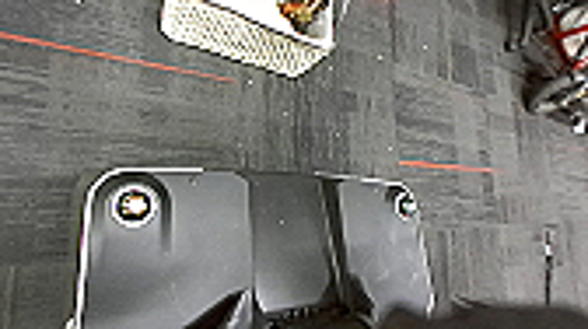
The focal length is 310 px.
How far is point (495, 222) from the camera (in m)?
1.398
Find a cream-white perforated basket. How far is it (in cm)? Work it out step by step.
Position in the image: (239, 29)
Endpoints: (161, 23), (334, 45)
Apparent span = √((334 - 161)² + (45 - 23)²) = 174 px
True span ≈ 41.3 cm
Depth = focal length × true span / apparent span = 310 × 41.3 / 174 = 73.6 cm
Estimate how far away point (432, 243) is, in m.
1.157
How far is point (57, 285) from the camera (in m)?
0.588
